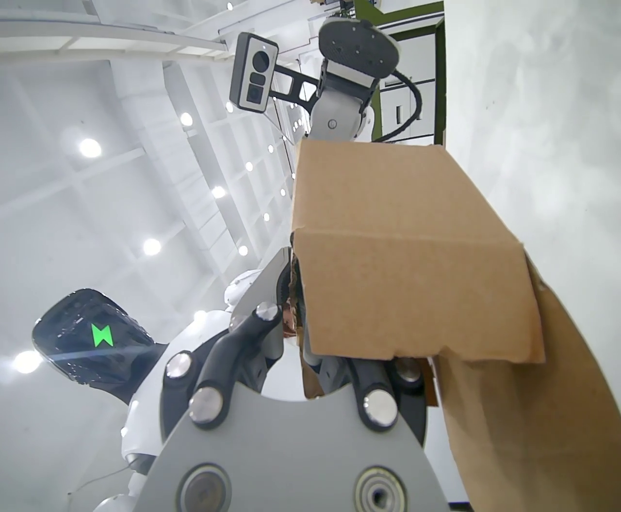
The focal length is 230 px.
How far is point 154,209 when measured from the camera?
411.4 centimetres

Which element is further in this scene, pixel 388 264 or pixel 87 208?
pixel 87 208

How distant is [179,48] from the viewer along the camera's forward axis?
12.268 ft

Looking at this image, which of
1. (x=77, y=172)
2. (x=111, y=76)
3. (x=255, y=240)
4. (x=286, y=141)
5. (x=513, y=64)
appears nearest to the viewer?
(x=513, y=64)

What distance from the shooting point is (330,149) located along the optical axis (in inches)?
4.68

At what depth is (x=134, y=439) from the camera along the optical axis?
0.32m

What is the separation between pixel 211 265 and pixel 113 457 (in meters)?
3.37

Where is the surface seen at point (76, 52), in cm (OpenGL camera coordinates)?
(-294.8, 248.6, -263.6)

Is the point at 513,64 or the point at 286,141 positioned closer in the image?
the point at 513,64

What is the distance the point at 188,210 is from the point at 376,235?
15.884 feet

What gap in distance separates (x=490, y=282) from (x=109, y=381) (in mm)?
623

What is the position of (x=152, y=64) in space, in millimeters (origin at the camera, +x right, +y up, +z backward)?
(-2647, 3133, -3813)

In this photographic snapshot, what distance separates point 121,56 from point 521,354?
5.06 m

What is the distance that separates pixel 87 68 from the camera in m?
3.21

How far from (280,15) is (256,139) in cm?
277.5

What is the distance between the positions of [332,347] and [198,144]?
5.56 meters

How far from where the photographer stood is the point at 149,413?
32.7cm

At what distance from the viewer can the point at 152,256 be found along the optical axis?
400.2cm

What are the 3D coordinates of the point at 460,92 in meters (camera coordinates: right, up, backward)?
(0.292, 0.279, -0.403)

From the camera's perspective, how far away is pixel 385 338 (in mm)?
65

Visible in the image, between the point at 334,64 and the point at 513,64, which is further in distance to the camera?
the point at 513,64

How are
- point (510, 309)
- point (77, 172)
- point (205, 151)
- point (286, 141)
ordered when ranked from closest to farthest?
1. point (510, 309)
2. point (77, 172)
3. point (205, 151)
4. point (286, 141)

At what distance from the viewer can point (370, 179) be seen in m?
0.10
